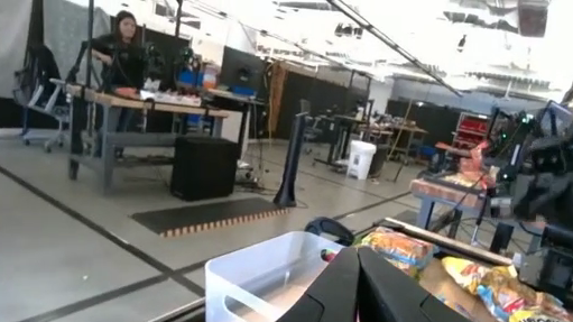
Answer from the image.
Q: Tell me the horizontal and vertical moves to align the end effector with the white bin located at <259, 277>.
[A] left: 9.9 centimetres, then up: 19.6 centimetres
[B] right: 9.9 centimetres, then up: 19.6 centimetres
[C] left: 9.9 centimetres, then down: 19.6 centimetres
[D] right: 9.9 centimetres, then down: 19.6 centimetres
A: C
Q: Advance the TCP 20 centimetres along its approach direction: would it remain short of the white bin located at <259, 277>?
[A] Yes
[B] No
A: A
